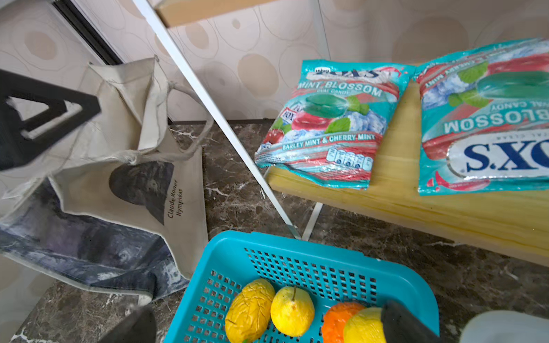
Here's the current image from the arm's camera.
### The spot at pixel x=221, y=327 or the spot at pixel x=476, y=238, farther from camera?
The spot at pixel x=221, y=327 is further.

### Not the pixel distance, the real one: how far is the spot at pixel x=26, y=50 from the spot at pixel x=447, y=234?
I'd say 857 mm.

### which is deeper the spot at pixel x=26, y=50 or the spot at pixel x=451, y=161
The spot at pixel x=26, y=50 is further.

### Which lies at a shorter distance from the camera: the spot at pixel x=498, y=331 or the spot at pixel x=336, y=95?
The nearer one is the spot at pixel x=498, y=331.

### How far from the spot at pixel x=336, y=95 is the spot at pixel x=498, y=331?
Looks like 229 mm.

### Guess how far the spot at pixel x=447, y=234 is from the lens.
About 178 mm.

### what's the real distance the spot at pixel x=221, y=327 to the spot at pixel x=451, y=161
~322 mm

